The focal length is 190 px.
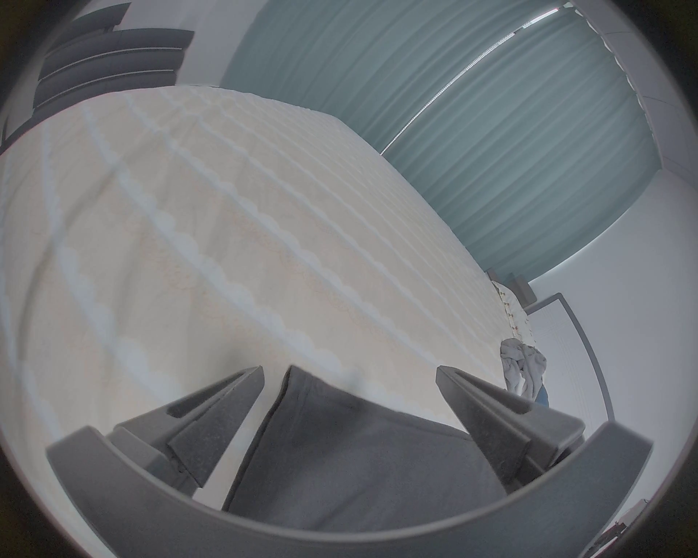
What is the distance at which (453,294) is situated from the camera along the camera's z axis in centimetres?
41.5

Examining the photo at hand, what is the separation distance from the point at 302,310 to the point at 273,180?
17.4cm

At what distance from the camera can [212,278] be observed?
118mm

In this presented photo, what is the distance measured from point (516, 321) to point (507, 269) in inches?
30.58

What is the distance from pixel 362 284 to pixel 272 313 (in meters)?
0.12

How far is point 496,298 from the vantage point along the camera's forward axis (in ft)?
3.00

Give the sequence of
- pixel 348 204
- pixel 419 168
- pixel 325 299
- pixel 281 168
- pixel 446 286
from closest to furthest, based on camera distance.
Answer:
pixel 325 299 < pixel 281 168 < pixel 348 204 < pixel 446 286 < pixel 419 168

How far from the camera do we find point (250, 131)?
248 mm

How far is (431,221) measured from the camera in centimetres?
70.2

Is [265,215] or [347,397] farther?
[265,215]

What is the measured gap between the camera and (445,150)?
1041 mm

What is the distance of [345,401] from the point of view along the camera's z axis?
129mm

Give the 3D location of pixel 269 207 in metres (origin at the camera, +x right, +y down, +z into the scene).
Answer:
(-0.085, -0.077, 0.187)

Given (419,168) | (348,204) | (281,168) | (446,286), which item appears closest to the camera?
(281,168)

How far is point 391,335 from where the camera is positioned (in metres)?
0.21

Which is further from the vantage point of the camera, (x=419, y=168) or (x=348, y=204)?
(x=419, y=168)

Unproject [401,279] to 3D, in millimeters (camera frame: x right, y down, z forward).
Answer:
(83, 0, 285)

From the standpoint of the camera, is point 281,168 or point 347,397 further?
point 281,168

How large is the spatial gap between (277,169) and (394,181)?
57.3 cm

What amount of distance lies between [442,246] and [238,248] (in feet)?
2.03

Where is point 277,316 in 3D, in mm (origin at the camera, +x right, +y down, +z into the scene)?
(-54, 29, 139)

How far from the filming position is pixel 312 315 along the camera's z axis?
0.518 ft

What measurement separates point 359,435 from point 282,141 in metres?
0.43
